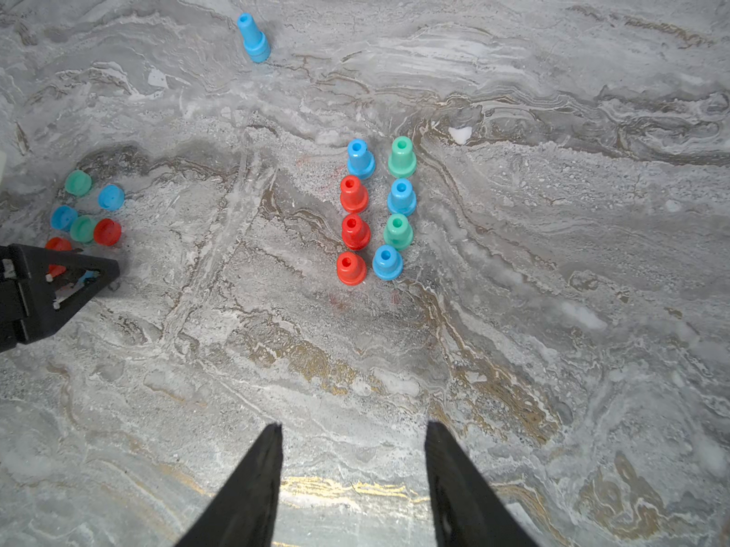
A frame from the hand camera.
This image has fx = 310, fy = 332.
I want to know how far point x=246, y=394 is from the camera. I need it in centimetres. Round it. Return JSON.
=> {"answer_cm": 27}
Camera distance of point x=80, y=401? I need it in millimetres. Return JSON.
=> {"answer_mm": 284}
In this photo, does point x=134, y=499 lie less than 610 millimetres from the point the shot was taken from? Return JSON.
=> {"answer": true}
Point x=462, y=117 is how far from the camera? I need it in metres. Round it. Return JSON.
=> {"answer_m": 0.30}
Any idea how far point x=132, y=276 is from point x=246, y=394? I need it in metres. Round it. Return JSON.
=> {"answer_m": 0.17}
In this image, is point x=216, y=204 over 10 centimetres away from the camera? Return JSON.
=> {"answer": true}
